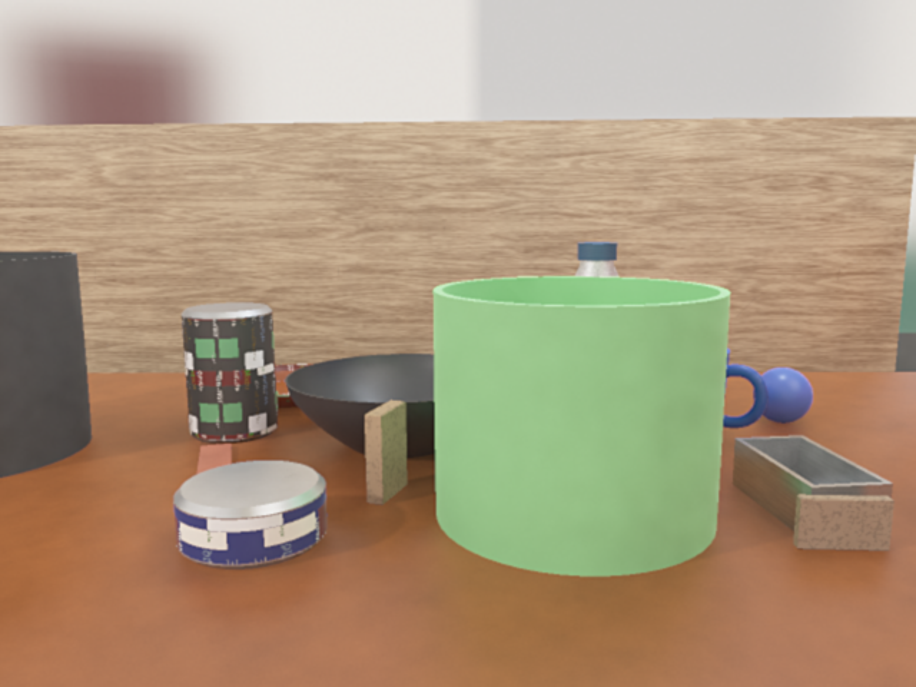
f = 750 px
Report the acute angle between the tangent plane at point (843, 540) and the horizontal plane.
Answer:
90°
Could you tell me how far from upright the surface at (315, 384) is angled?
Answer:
32°
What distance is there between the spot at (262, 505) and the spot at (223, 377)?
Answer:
9 inches
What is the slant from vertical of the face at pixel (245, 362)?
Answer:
0°
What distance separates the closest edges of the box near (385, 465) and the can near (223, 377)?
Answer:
6 inches
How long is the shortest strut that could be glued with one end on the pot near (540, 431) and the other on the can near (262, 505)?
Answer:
3 inches
